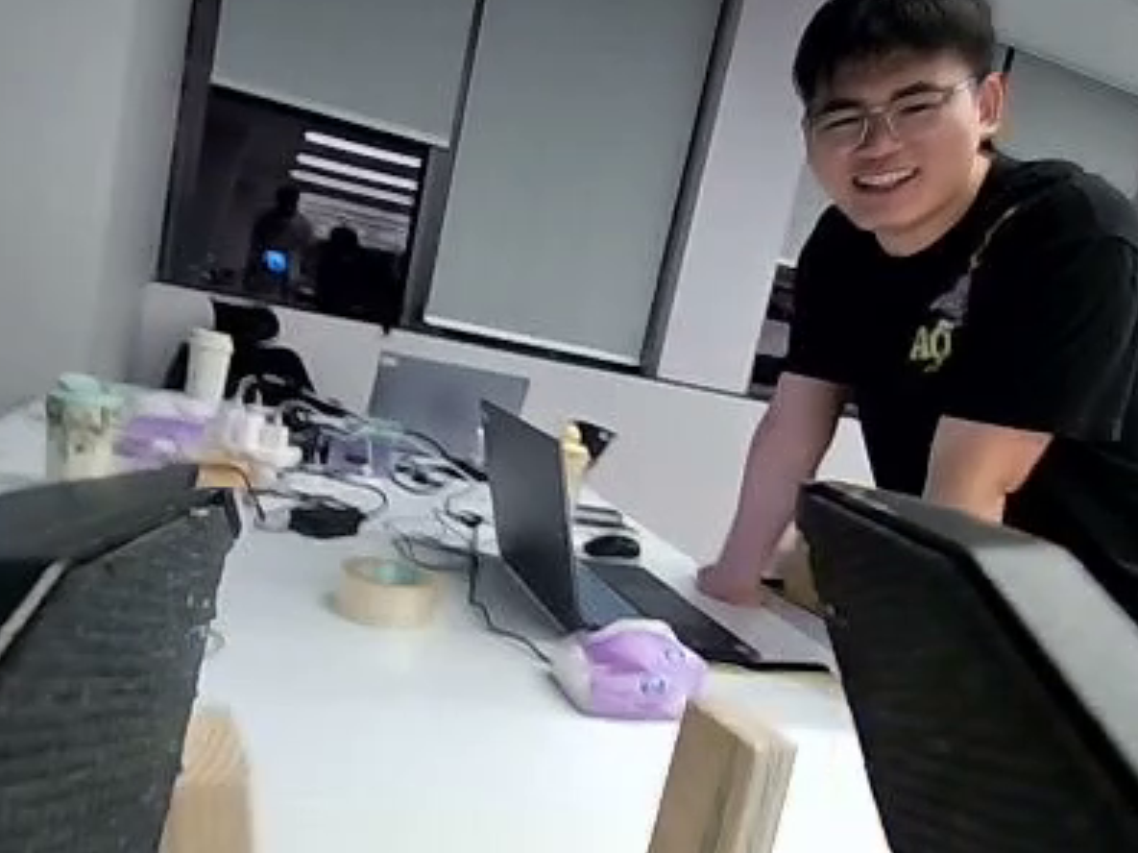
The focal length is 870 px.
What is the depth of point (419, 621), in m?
0.907
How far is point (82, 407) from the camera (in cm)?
104.3
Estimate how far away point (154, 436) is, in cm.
126.4
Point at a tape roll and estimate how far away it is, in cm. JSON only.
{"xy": [387, 595], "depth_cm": 88.6}
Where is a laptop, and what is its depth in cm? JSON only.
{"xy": [623, 583], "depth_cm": 119.1}
